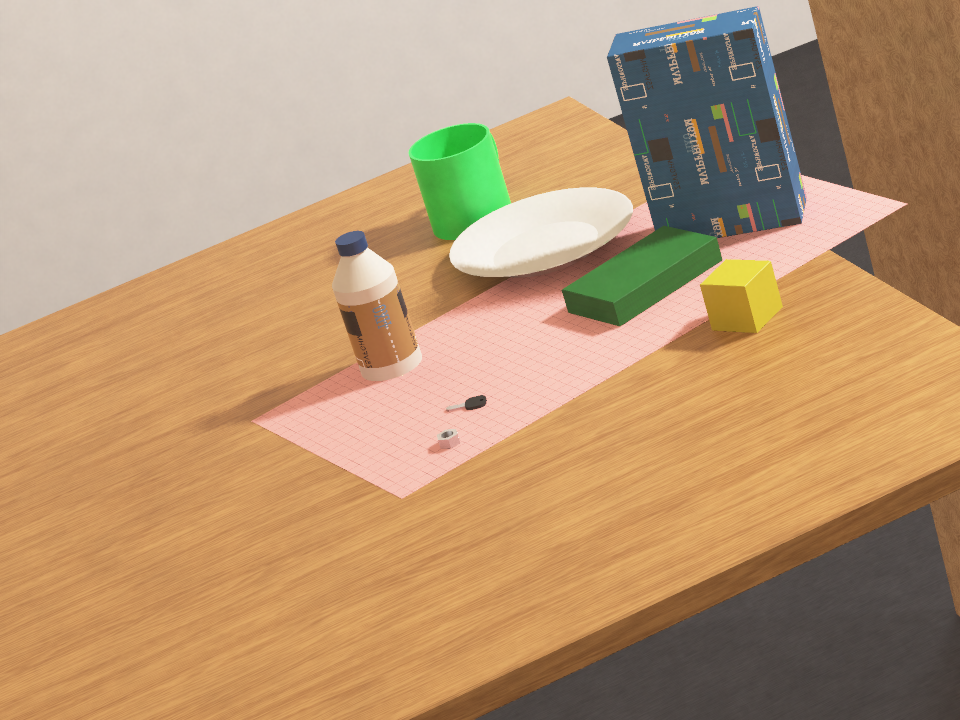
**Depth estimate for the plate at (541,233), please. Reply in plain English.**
The scene depth at the plate at (541,233) is 2.96 m.

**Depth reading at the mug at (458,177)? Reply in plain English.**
The mug at (458,177) sits 2.99 m from the camera.

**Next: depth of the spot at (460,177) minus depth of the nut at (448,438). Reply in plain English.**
The camera's distance to the spot at (460,177) is greater than its distance to the nut at (448,438) by 0.40 m.

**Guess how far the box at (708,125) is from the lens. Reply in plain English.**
The camera is separated from the box at (708,125) by 2.78 m.

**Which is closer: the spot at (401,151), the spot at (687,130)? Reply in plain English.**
Of the spot at (401,151) and the spot at (687,130), the camera is closer to the spot at (687,130).

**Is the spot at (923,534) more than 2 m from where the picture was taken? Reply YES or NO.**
YES

